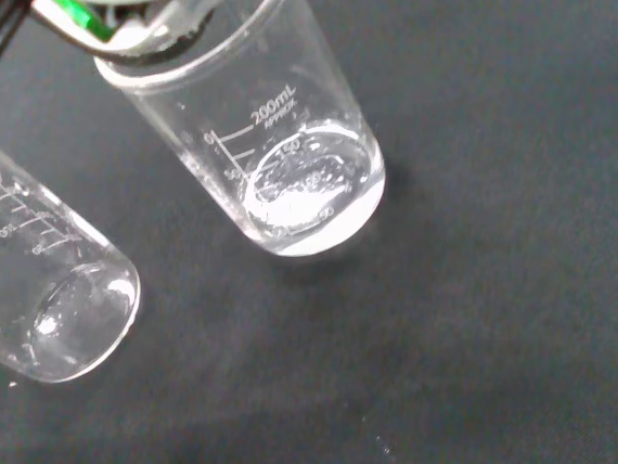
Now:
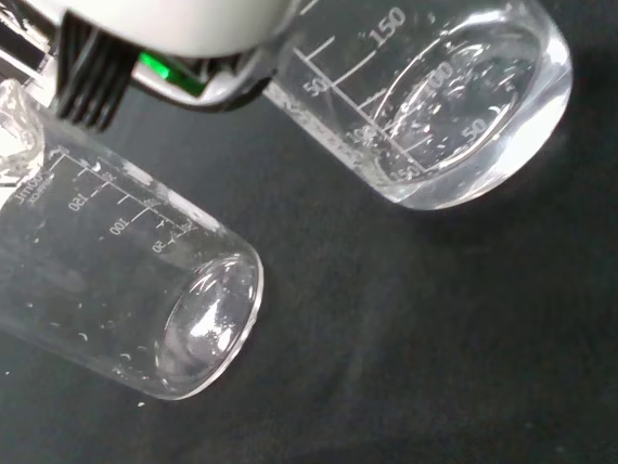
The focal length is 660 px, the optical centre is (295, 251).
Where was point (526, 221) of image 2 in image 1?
[350, 274]
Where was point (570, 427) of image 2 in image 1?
[370, 407]
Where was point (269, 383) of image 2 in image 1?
[148, 372]
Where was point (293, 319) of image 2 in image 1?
[169, 324]
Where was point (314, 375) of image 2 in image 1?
[190, 368]
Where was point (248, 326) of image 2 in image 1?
[126, 326]
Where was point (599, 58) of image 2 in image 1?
[401, 171]
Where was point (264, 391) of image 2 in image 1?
[143, 379]
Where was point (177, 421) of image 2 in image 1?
[55, 400]
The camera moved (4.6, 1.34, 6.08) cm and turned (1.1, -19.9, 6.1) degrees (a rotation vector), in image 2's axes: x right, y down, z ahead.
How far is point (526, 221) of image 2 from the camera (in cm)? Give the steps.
Same point in image 1: (350, 274)
Lens distortion: small
Corrected for the turn = (350, 274) rotated by (-1.1, 19.9, -6.1) degrees = (601, 270)
Shift in x = 601 - 526 = 75 px
Pixels from centre = 601 - 295 = 306 px
Depth = (focal length * move right - pixels from centre * move ahead) / shift = (660 * 4.6 - 306 * 6.08) / 75 = (3036 - 1860.48) / 75 = 1175.52 / 75 = 15.7 cm
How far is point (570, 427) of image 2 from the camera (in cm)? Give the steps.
Same point in image 1: (370, 407)
Lens distortion: small
Corrected for the turn = (370, 407) rotated by (-1.1, 19.9, -6.1) degrees = (643, 416)
Shift in x = 643 - 570 = 73 px
Pixels from centre = 643 - 295 = 348 px
Depth = (focal length * move right - pixels from centre * move ahead) / shift = (660 * 4.6 - 348 * 6.08) / 73 = (3036 - 2115.84) / 73 = 920.16 / 73 = 12.6 cm
